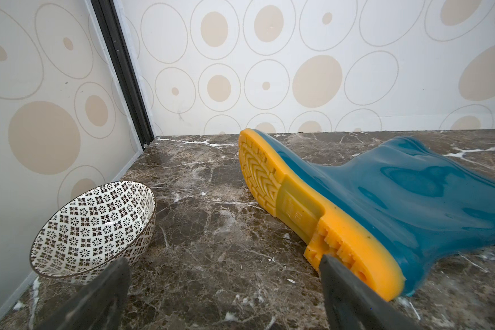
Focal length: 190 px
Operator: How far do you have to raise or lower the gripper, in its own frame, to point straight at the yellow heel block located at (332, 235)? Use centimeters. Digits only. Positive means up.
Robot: -4.2
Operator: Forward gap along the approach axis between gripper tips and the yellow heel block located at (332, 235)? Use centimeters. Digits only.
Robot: 5.8
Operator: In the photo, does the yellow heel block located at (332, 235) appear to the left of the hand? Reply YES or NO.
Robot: NO.
